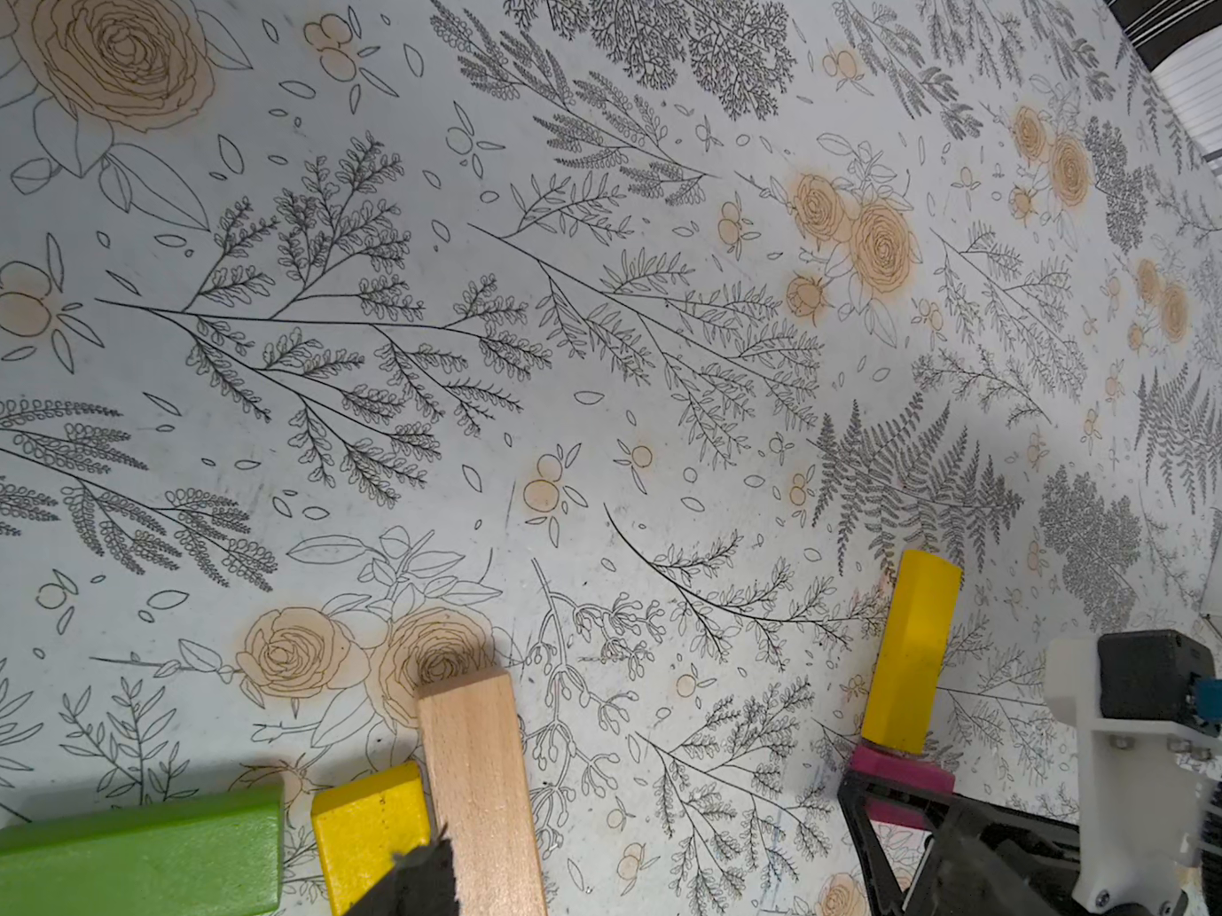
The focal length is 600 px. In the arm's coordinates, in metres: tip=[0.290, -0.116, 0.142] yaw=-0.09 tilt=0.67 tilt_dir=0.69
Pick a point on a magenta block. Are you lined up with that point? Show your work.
Magenta block: at (904, 775)
Where the gripper would land if lowered straight down: (504, 686)
Gap right in the image ≈ 0.184 m
Gap up in the image ≈ -0.063 m
Image right, in the arm's axes = (cos(yaw), sin(yaw)) = (cos(-0.09), sin(-0.09)) = (0.996, -0.090)
Image up, in the arm's axes = (-sin(yaw), cos(yaw)) = (0.090, 0.996)
Move = gap right * image right + gap up * image up = 0.184 * (0.996, -0.090) + (-0.063) * (0.090, 0.996) = (0.178, -0.079) m
New position = tip + move = (0.290, -0.116) + (0.178, -0.079) = (0.468, -0.195) m
Distance to move = sqrt(0.178^2 + (-0.079)^2) = 0.195 m
Lined up (within 0.02 m)? 0.195 >= 0.02, so no
